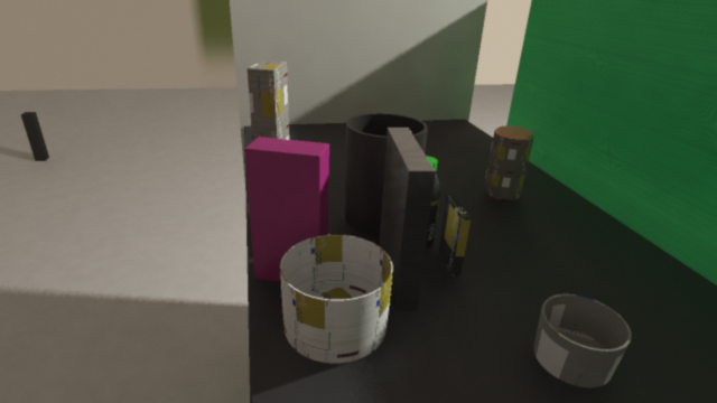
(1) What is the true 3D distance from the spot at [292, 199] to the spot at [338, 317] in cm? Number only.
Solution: 15.0
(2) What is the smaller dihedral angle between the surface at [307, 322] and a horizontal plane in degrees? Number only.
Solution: 89
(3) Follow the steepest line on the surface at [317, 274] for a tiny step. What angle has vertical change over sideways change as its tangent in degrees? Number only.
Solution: 89
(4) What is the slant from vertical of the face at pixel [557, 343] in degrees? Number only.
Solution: 3
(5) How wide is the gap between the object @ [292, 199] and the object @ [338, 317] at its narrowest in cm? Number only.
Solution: 0.8
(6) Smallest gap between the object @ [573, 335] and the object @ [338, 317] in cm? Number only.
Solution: 15.5
